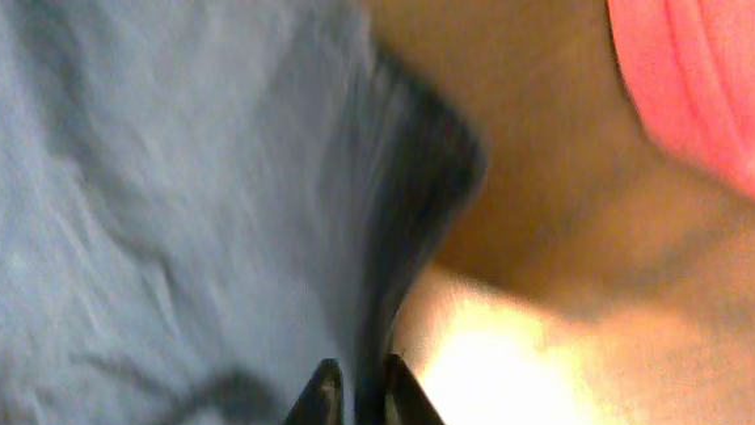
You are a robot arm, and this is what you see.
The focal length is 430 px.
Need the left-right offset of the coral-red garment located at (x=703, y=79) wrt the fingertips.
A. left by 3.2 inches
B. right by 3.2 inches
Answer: B
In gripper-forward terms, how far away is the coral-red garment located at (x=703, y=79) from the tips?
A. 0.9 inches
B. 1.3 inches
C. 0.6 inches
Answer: B
